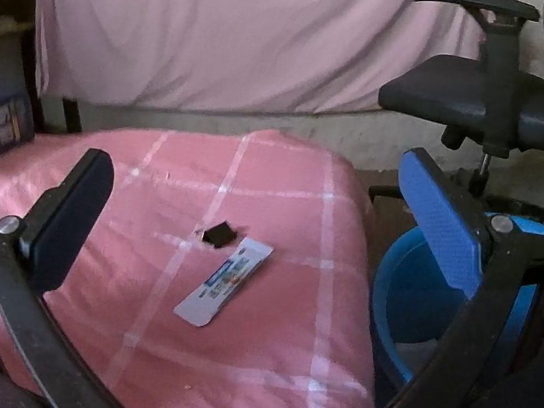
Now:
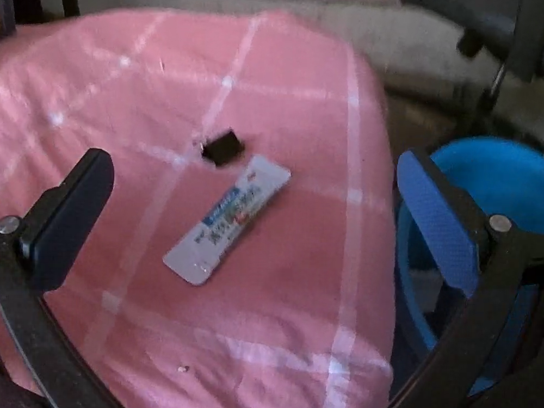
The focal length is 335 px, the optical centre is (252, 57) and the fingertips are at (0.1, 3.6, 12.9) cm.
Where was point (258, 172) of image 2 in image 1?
[247, 248]
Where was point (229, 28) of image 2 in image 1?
[224, 145]
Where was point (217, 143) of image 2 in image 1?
[214, 229]
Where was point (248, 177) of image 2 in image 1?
[239, 252]
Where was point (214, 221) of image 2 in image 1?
[213, 283]
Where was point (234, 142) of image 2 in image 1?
[228, 230]
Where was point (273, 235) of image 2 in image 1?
[260, 291]
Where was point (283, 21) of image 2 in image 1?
[270, 138]
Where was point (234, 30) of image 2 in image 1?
[228, 146]
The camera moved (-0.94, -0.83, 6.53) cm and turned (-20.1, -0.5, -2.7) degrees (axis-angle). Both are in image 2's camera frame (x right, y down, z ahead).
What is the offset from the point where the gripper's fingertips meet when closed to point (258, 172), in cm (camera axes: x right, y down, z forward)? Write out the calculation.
Match in image 1: (247, 248)
Lens distortion: too large to triangulate
Depth ~ 18.0 cm
Right of the camera ~ 0.4 cm
Down from the camera ~ 6.4 cm
Offset = (right, down, depth) - fingertips = (0.4, 6.4, 18.0) - (0.1, 3.6, 12.9) = (0.3, 2.8, 5.1) cm
If I closed now, would that point be between the fingertips? no
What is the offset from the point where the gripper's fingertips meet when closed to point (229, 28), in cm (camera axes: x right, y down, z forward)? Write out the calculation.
Match in image 1: (224, 145)
Lens distortion: small
Without the rotation = (224, 145) rotated by (20.1, 0.5, 2.7) degrees = (226, 24)
Disparity in y = 24 - 28 = -4 px, too small to triangulate
Depth ~ 35.6 cm
Right of the camera = (x - centre x) * depth / focal length = (229 - 252) * 35.6 / 335 = -2.4 cm
Down from the camera = (y - centre y) * depth / focal length = (28 - 57) * 35.6 / 335 = -3.1 cm
Offset = (right, down, depth) - fingertips = (-2.4, -3.1, 35.6) - (0.1, 3.6, 12.9) = (-2.5, -6.7, 22.7) cm
If I closed now, would that point be between the fingertips? no
